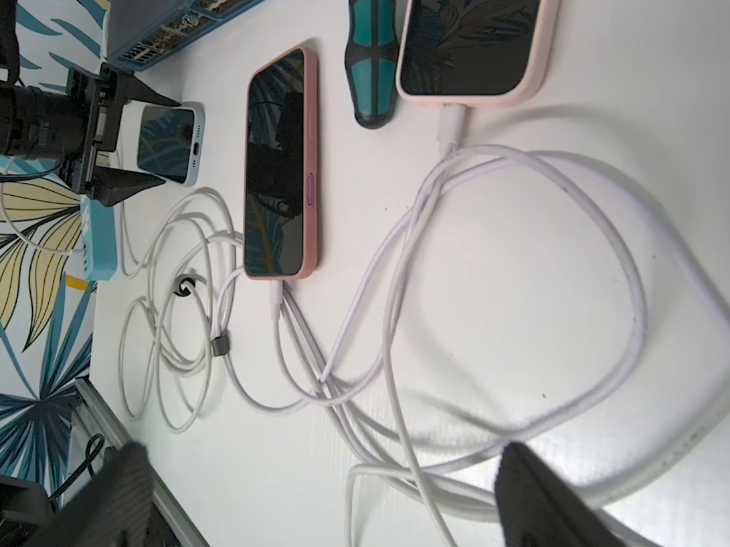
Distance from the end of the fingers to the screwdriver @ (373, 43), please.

It measures 19.4 centimetres.

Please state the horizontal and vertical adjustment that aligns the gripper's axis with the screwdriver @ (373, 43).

Move 2.6 centimetres to the right and 5.4 centimetres up.

